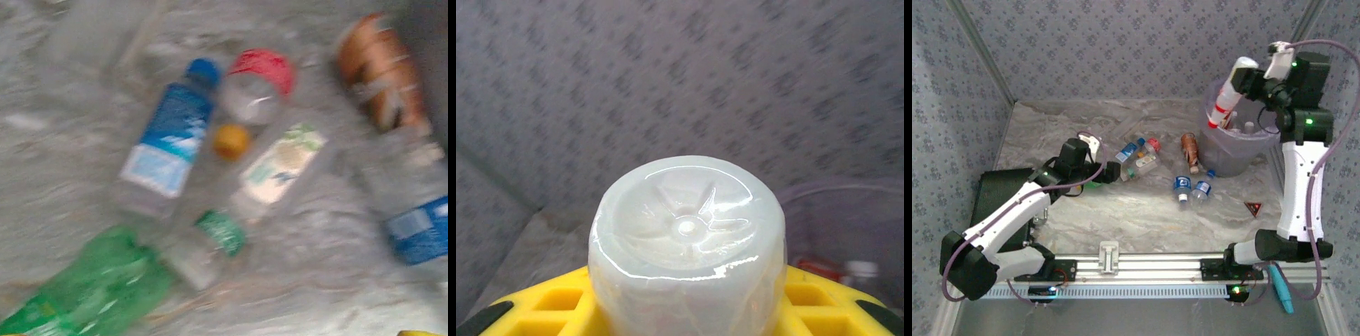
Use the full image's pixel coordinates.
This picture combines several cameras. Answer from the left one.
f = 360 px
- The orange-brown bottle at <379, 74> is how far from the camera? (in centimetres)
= 35.5
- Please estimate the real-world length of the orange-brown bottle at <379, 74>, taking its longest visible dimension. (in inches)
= 4.6
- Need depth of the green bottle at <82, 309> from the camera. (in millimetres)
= 204
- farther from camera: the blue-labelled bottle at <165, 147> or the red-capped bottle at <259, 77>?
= red-capped bottle
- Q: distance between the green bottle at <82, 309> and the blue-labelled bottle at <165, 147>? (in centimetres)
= 12.4
